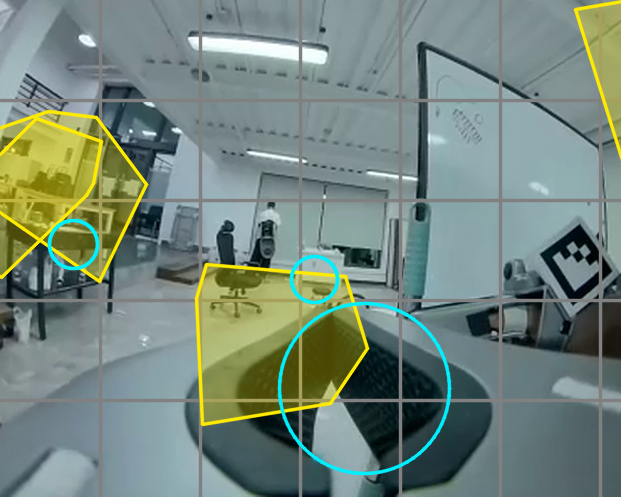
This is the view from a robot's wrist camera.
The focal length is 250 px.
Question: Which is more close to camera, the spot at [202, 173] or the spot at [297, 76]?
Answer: The spot at [297, 76] is the nearer one.

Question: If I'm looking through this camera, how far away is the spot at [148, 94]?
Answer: It's roughly 2.62 m from the lens.

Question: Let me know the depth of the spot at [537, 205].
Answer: Maybe 0.62 m.

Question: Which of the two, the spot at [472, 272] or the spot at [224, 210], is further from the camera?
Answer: The spot at [224, 210] is the more distant one.

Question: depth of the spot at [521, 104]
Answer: Roughly 0.58 m from the viewpoint.

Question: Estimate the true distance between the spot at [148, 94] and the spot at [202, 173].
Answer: 2.18 m

